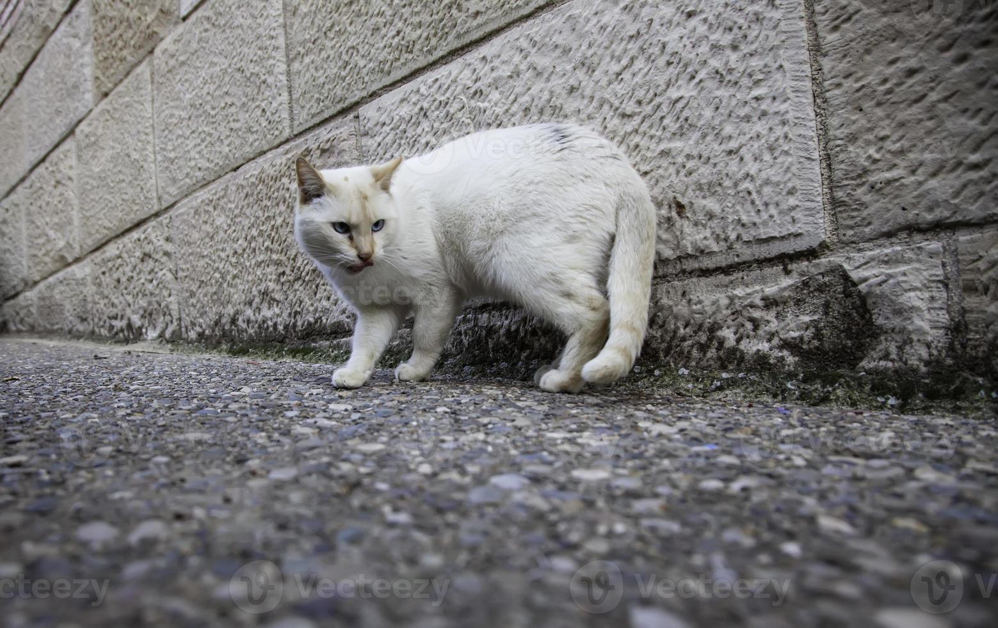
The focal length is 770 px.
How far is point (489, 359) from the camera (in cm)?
106.2
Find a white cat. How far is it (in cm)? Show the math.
Location: (489, 247)
Endpoints: (297, 238), (653, 252)
Size in pixels = sqrt((653 - 297)^2 + (252 - 238)^2) = 356 px
Actual size ≈ 41.0 cm
Depth = focal length * actual size / size in pixels = 770 * 41.0 / 356 = 88.7 cm
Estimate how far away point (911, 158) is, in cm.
71.2
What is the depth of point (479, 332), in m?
1.085
